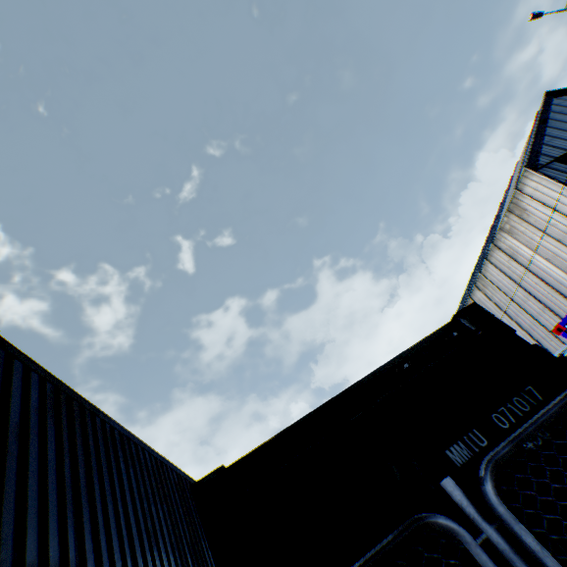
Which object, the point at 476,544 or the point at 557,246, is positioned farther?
the point at 557,246

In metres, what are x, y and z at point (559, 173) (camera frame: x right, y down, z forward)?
(15.99, -6.35, 18.99)

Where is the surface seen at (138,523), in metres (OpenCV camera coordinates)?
(-2.23, 3.69, 4.64)

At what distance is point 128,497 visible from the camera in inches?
186

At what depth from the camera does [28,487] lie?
117 inches

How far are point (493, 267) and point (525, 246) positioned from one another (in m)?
3.07

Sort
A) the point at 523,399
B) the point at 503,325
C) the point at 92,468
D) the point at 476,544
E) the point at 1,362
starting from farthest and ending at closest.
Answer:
the point at 92,468 → the point at 1,362 → the point at 503,325 → the point at 523,399 → the point at 476,544

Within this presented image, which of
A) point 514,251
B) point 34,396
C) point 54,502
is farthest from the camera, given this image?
point 514,251

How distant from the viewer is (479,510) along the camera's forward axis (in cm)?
161

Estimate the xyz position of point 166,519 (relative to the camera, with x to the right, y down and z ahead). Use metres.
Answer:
(-2.19, 4.39, 5.63)

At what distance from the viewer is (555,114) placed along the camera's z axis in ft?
79.7

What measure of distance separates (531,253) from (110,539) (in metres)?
25.1

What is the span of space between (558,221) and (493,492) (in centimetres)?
2253

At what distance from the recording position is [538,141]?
2185cm

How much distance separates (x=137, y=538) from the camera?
173 inches

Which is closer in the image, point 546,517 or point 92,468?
point 546,517

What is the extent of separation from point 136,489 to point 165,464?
207 centimetres

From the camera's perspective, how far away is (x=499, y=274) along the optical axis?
77.2 ft

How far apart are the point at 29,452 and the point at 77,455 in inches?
36.2

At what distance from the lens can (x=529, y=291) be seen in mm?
21579

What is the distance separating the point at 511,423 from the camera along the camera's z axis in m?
2.07

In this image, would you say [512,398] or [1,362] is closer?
[512,398]

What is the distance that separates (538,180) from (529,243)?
13.0 feet
